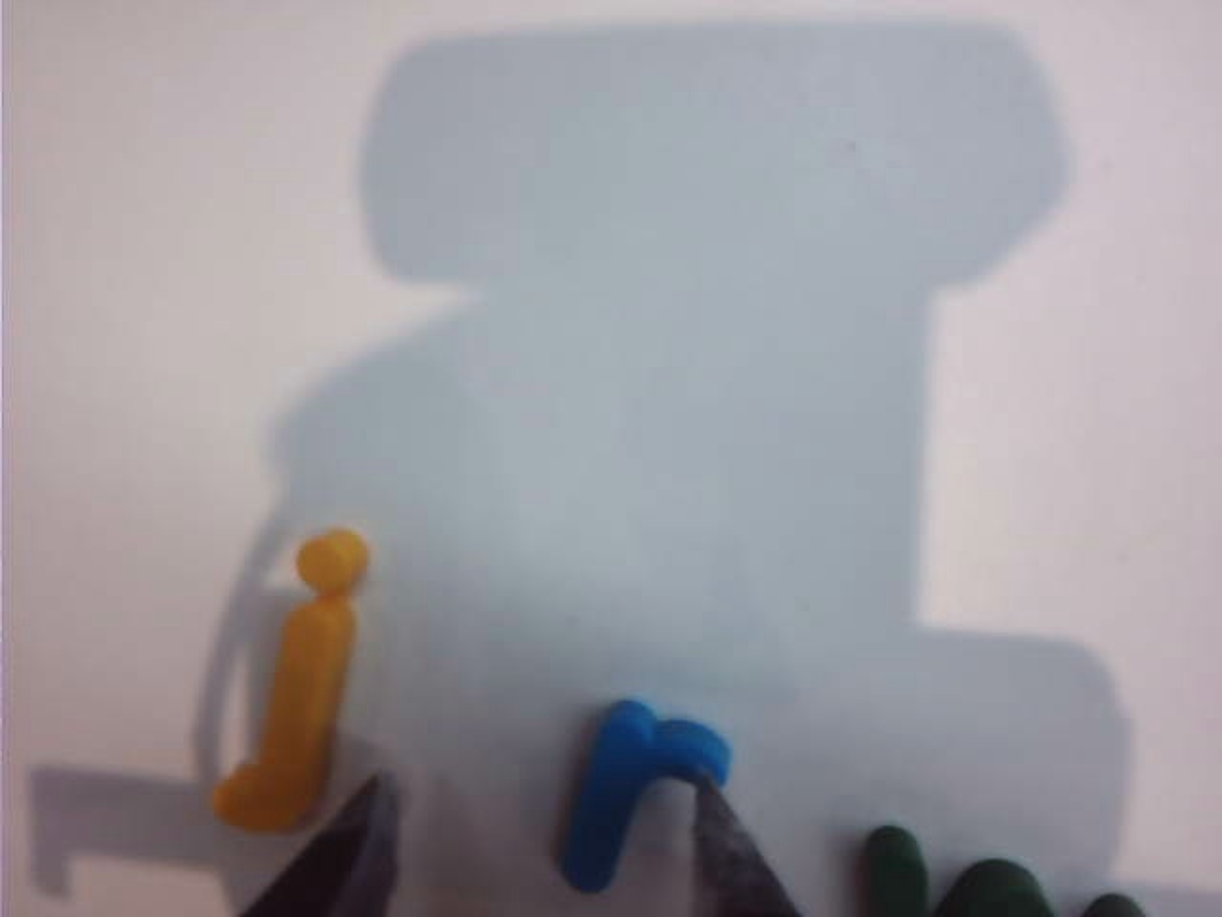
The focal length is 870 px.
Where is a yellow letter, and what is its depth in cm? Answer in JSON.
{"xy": [306, 688], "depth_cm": 11.0}
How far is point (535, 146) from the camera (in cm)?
10.5
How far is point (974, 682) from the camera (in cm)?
10.3
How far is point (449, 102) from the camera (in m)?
0.11
